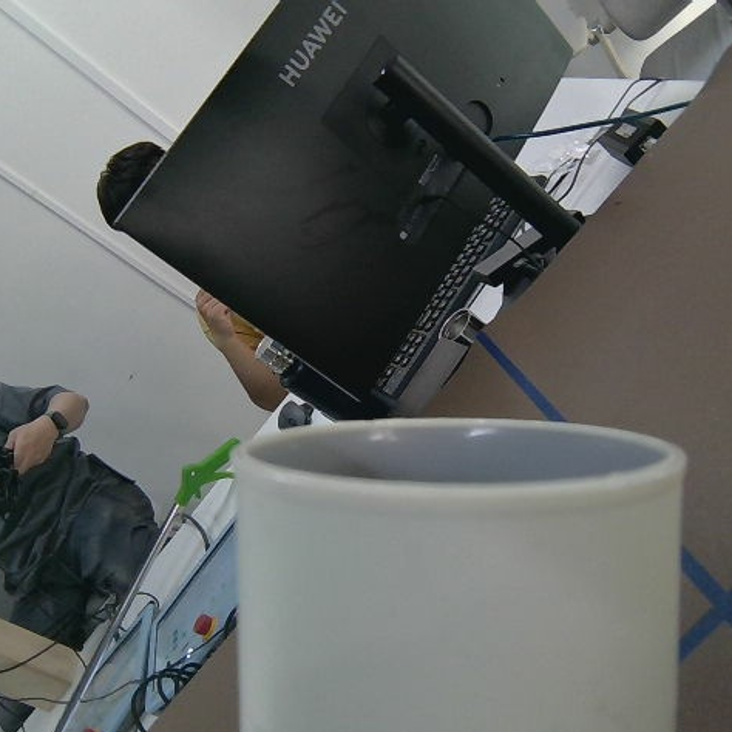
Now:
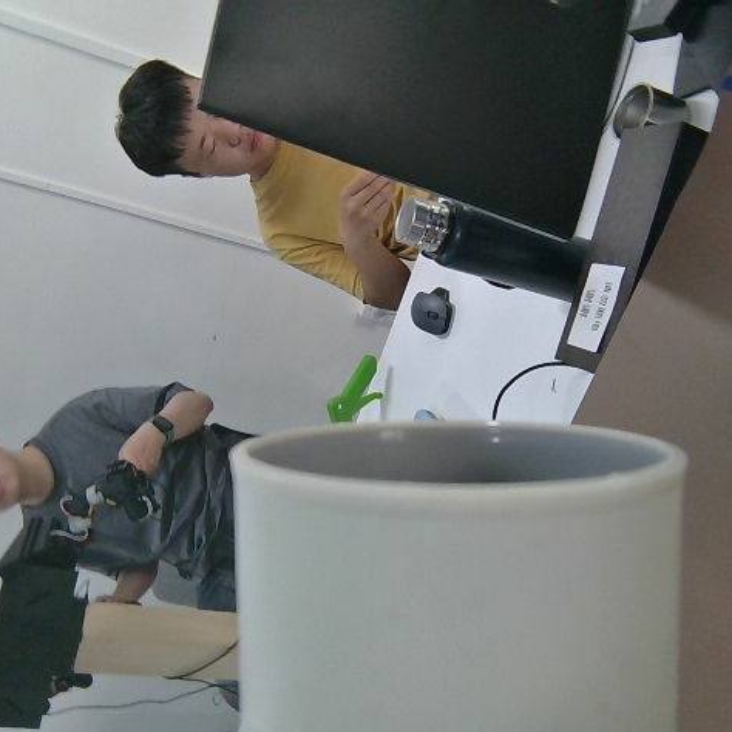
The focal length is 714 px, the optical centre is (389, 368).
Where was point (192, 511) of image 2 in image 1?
[37, 528]
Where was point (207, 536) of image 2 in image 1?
[43, 556]
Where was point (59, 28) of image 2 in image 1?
[98, 73]
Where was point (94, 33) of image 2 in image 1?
[127, 87]
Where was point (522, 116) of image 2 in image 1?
[351, 305]
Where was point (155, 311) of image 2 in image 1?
[85, 334]
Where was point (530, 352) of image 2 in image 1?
hidden
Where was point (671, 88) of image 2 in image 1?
[488, 321]
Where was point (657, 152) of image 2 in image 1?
[449, 361]
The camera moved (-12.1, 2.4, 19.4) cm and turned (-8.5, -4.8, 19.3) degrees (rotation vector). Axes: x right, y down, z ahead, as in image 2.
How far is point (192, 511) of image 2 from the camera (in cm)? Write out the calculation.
In image 1: (37, 528)
Lens distortion: small
With the camera's turn undone = (37, 528) rotated by (8.5, 4.8, -19.3) degrees = (167, 508)
Shift in x = 167 − 192 = -25 px
Pixels from centre = 167 − 389 = -222 px
Depth = (focal length × move right − pixels from centre × move ahead) / shift = (714 × (-12.1) − (-222) × 19.4) / (-25) = (-8639.4 − (-4306.8)) / (-25) = -4332.6 / (-25) = 173.3 cm
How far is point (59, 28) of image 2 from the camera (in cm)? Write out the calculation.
In image 1: (98, 73)
Lens distortion: small
With the camera's turn undone = (98, 73) rotated by (8.5, 4.8, -19.3) degrees = (49, 66)
Shift in y = 66 − 28 = 38 px
Pixels from centre = 66 − 368 = -302 px
Depth = (focal length × move down − pixels from centre × move ahead) / shift = (714 × 2.4 − (-302) × 19.4) / 38 = (1713.6 − (-5858.8)) / 38 = 7572.4 / 38 = 199.3 cm
